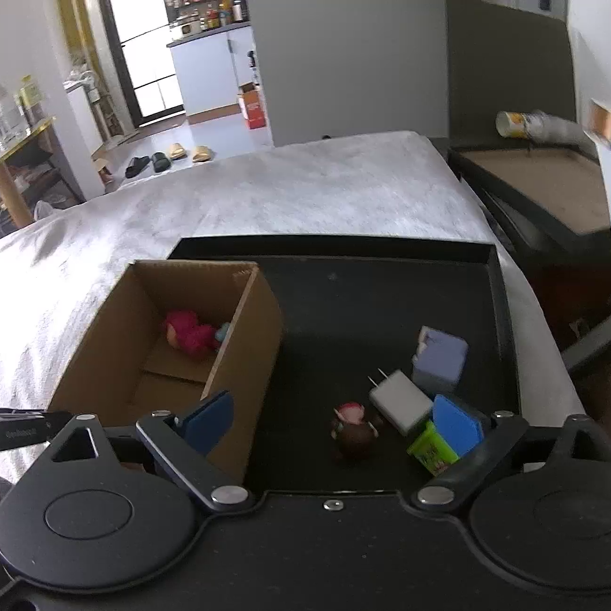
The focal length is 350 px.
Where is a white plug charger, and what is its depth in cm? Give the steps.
Position in the image: (403, 403)
Opposite edges: (381, 413), (412, 382)
Size in the image = √((412 − 381)² + (413 − 382)²) = 44 px
True size ≈ 3.5 cm
Distance from the camera = focal length × true size / size in the image = 350 × 3.5 / 44 = 27.8 cm
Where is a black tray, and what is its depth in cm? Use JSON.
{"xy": [356, 300], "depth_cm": 35.6}
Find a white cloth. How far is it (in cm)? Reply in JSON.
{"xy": [400, 189], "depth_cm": 49.3}
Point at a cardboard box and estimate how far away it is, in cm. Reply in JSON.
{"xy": [124, 372], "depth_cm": 28.2}
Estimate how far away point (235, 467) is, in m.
0.21
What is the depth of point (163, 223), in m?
0.53
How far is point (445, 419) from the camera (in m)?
0.11
